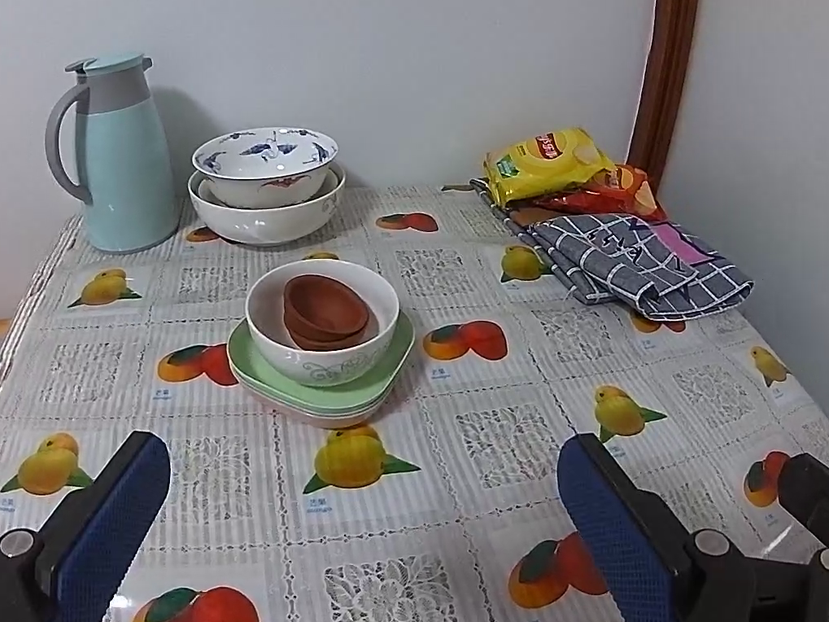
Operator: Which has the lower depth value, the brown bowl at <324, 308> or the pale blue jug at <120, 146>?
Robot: the brown bowl
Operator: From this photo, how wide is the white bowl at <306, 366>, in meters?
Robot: 0.119 meters
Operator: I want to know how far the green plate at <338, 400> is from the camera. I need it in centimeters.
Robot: 37.9 centimeters
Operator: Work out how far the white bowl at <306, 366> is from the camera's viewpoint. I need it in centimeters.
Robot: 35.8 centimeters
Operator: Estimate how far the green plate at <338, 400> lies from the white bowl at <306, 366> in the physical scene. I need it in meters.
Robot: 0.042 meters
